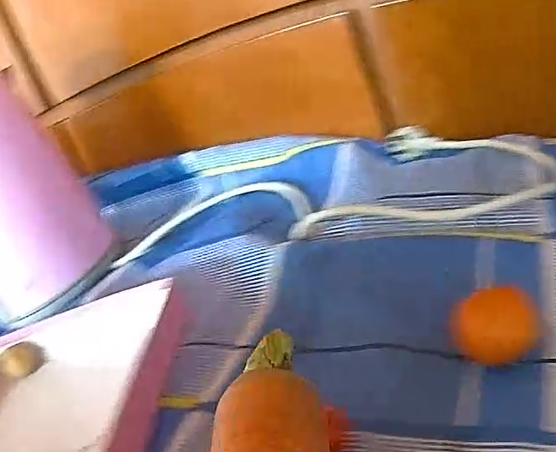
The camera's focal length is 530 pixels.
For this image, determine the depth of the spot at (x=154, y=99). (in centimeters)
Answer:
about 56 cm
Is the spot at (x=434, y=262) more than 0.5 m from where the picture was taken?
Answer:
no
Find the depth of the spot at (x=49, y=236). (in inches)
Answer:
about 17 in
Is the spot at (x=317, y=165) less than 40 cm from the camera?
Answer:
no
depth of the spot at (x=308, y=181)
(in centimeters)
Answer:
about 48 cm
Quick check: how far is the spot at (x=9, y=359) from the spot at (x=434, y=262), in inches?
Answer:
about 12 in
